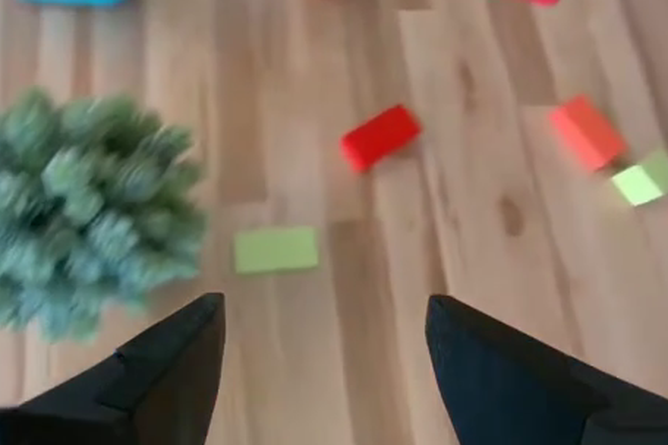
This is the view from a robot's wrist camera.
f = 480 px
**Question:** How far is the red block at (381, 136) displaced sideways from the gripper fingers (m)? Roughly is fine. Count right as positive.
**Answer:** 0.06

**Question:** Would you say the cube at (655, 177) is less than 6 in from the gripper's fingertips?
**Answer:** no

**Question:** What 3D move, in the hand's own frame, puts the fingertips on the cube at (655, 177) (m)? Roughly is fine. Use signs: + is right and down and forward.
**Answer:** 0.28, 0.03, 0.27

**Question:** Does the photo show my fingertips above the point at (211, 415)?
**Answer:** yes

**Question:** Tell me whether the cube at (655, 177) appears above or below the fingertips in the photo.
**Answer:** above

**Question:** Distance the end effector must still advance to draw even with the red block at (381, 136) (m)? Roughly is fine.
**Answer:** 0.29

